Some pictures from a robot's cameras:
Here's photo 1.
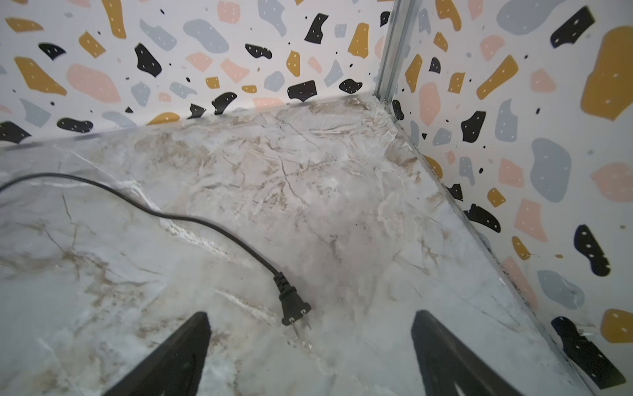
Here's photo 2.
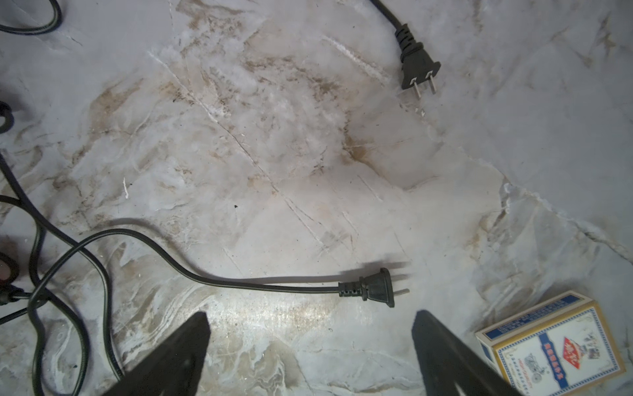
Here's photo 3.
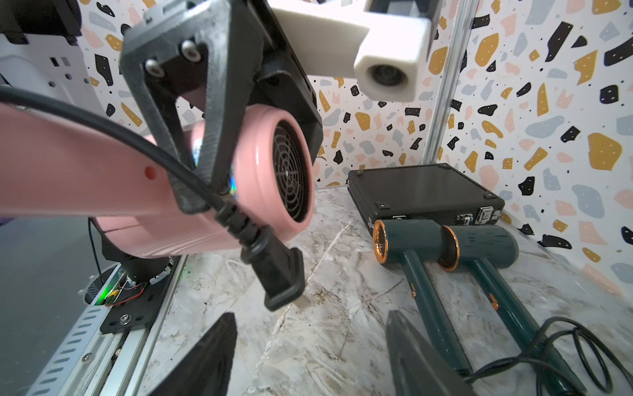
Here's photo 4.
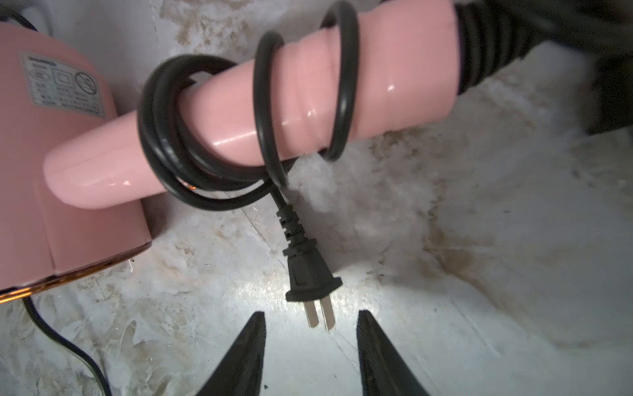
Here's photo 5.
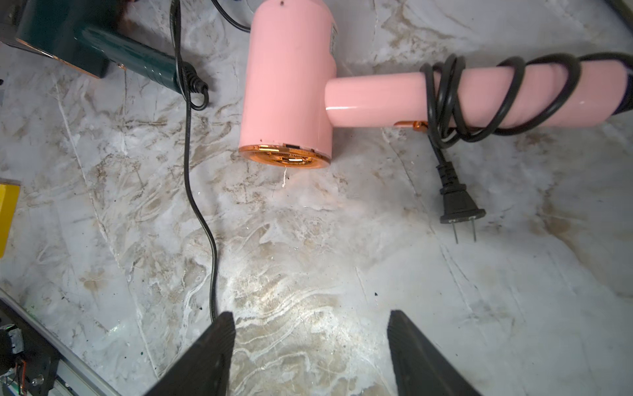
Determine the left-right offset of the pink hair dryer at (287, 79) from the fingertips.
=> 0.018m to the left.
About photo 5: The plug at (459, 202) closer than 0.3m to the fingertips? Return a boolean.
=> True
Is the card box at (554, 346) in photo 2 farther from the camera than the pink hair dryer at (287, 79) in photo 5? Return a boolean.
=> True
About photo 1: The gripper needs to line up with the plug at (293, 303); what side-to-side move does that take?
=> 0.018m to the left.
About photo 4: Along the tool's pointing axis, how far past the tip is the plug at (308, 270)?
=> 0.016m.
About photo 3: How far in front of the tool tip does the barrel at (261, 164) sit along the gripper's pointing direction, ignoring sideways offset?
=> 0.025m.
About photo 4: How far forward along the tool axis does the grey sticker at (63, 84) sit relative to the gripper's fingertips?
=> 0.059m.
